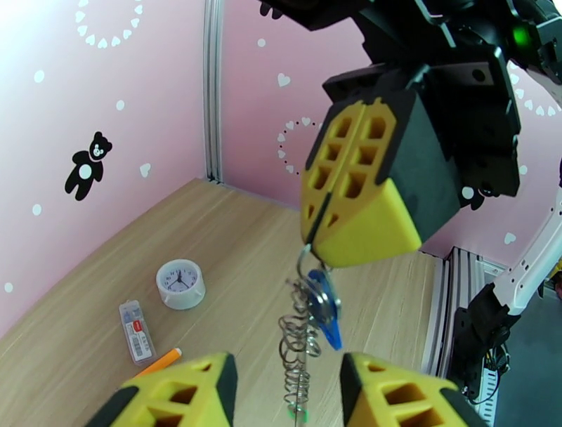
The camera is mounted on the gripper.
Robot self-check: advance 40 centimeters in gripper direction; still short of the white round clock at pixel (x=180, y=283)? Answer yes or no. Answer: No.
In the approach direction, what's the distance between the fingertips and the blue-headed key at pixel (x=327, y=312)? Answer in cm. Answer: 2.3 centimeters.
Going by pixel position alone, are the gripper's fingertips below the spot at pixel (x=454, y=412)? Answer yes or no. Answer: No.
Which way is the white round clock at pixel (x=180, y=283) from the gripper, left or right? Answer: Left.
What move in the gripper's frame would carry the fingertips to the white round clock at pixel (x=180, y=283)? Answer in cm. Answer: Left 18.9 centimeters, then down 23.8 centimeters, then forward 32.4 centimeters.
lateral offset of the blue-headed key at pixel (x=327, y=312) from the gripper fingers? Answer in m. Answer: Right 0.013 meters.
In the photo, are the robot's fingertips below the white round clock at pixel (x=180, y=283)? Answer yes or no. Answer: Yes.
